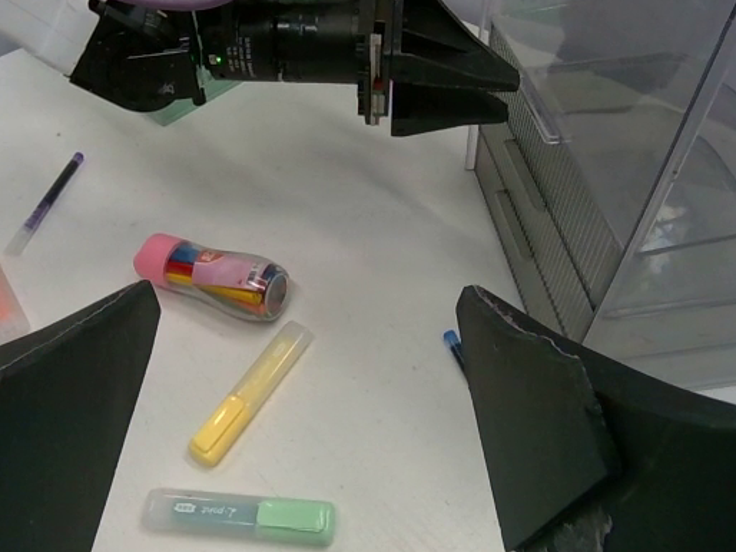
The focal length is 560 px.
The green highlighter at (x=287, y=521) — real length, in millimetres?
119 mm.
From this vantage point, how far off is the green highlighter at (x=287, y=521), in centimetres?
32.9 cm.
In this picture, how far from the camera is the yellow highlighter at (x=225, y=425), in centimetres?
37.1 cm.
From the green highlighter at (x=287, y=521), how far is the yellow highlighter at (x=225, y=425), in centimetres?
7.4 cm.
